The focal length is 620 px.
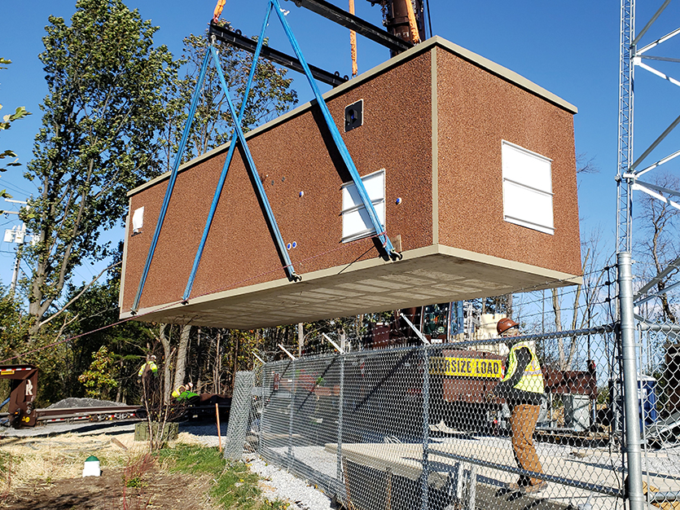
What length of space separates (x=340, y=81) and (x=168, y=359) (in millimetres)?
19602

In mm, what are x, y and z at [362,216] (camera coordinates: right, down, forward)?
(312, -523, 8418)

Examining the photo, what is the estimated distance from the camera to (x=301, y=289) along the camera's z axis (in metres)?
9.97

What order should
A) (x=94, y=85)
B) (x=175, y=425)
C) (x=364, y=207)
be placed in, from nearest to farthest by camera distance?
(x=364, y=207), (x=175, y=425), (x=94, y=85)

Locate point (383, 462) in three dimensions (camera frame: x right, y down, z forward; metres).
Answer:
(0.48, 2.29, 6.89)

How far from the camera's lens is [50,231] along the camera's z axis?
96.0ft

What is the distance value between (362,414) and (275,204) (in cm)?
390

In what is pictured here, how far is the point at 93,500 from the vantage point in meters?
8.74

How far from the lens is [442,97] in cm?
759

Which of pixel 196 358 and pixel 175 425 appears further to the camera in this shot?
pixel 196 358

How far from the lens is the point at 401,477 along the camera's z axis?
6.56m

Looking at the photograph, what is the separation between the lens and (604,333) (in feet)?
12.5

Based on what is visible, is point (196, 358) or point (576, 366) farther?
point (196, 358)

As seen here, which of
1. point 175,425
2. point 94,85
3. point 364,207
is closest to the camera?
point 364,207

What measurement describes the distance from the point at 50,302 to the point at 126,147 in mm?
7963

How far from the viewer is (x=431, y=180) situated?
743cm

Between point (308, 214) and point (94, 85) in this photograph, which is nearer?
point (308, 214)

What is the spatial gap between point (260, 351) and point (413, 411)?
2116cm

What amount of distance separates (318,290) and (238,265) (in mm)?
1561

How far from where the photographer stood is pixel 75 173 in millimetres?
29625

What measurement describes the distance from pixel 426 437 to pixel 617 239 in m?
7.17

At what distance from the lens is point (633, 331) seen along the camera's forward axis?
3.55m

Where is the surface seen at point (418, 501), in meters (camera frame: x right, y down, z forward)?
(0.78, 2.44, 6.14)
